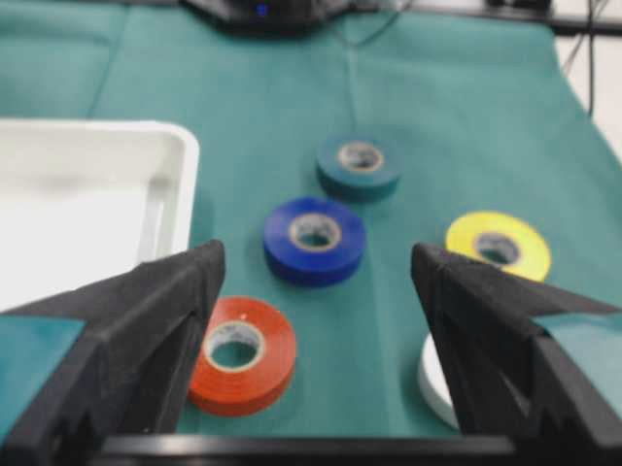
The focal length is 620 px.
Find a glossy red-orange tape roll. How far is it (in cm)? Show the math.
Position in the image: (224, 390)
Edges: (230, 415), (264, 302)
Apparent size = sqrt((264 - 230)**2 + (415 - 302)**2) = 118 px
True size ~ 7.4 cm
Depth = focal length * true size / apparent size = 620 * 7.4 / 118 = 38.9 cm
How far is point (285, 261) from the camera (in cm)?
42.7
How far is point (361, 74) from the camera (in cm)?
63.5
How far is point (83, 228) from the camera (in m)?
0.457
